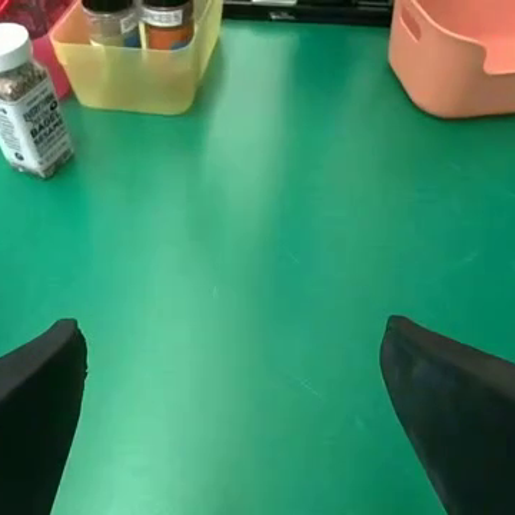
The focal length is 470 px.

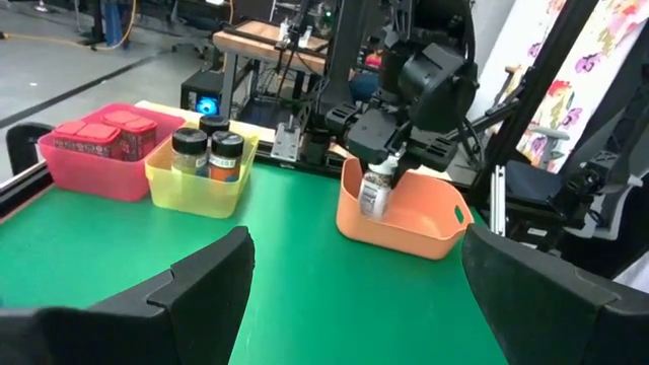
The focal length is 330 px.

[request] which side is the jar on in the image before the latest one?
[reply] left
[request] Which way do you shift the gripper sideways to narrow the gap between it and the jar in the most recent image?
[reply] left
